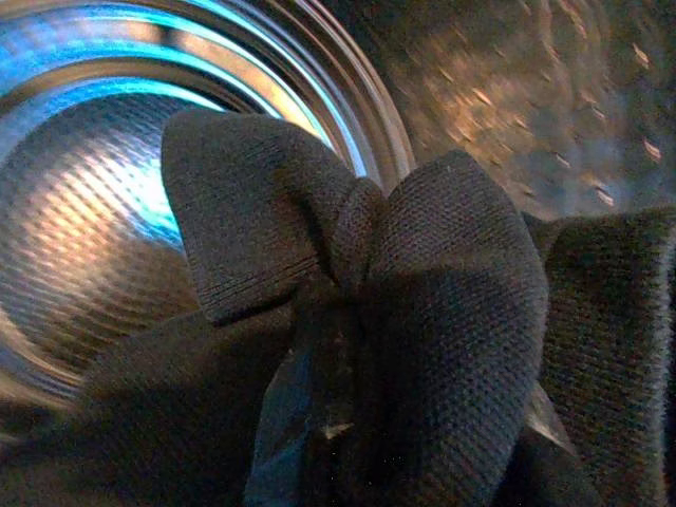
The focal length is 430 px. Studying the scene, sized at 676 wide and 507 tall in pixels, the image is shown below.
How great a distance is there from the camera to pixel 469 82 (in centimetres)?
40.4

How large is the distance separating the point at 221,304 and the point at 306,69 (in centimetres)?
43.2

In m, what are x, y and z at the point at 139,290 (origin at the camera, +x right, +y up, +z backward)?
(-0.202, -0.038, -0.430)

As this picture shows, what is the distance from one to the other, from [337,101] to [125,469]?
1.468 feet

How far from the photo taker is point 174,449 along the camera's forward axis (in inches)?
3.40

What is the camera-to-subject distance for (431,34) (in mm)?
426

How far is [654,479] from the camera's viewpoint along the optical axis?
0.203 feet

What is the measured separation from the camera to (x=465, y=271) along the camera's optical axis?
61 mm

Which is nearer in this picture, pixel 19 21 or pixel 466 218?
pixel 466 218

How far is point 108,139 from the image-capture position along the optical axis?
42.6 centimetres

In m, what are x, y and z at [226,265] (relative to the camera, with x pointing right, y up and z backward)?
(-0.027, -0.003, -0.100)

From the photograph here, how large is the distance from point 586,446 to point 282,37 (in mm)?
480

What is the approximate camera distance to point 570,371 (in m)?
0.069

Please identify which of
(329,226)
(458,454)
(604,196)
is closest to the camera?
(458,454)

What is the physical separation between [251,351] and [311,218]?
0.033 metres

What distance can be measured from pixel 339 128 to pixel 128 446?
1.432 ft

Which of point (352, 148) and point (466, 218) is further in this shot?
point (352, 148)

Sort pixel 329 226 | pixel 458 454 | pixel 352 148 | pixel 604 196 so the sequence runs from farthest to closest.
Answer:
1. pixel 352 148
2. pixel 604 196
3. pixel 329 226
4. pixel 458 454

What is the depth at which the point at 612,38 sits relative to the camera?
1.102 feet

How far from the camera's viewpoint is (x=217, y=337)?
0.338 feet

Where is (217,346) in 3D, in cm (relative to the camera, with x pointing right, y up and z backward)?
(-2.9, -2.2, -10.1)

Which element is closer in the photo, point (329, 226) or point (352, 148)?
point (329, 226)

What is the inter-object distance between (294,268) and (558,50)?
1.186ft
